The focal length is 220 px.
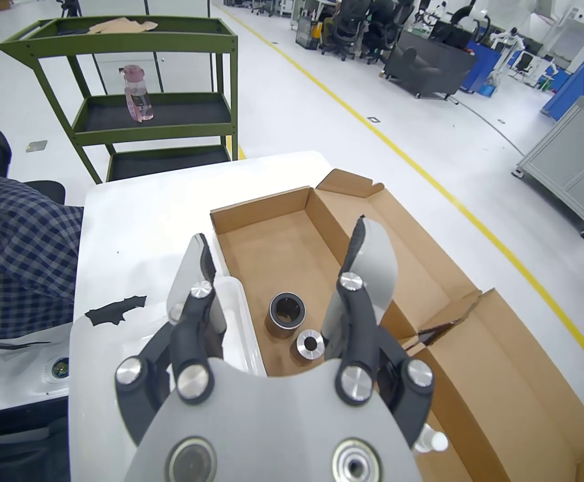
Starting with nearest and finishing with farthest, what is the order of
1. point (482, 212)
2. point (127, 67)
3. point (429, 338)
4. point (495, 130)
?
point (429, 338) → point (127, 67) → point (482, 212) → point (495, 130)

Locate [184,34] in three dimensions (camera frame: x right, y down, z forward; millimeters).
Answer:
(-318, -627, 662)

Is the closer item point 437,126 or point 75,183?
point 75,183

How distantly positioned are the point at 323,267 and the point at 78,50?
949 millimetres

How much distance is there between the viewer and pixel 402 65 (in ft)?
8.77

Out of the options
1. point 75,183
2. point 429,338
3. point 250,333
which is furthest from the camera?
point 75,183

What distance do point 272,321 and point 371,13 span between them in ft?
15.27

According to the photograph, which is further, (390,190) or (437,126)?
(437,126)

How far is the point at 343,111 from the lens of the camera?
214.1 cm

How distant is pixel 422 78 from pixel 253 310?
3.38 meters

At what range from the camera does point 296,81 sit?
2445 mm

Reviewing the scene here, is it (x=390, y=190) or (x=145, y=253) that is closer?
(x=145, y=253)

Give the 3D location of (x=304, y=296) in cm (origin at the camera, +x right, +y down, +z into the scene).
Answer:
(3.4, 11.5, 37.6)

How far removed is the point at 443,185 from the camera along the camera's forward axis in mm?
1605

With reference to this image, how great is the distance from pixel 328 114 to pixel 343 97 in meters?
0.52

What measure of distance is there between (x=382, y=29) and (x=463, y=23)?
1.28 meters

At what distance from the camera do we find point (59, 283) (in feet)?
1.29

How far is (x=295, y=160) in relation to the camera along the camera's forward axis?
23.38 inches

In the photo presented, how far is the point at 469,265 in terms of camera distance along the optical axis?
118.3 centimetres

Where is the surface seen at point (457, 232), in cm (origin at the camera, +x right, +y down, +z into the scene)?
(110.2, 1.8, 132.7)

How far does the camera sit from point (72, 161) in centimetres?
129.2

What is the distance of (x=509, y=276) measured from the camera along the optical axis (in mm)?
1174

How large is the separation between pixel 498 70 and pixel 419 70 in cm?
169.9
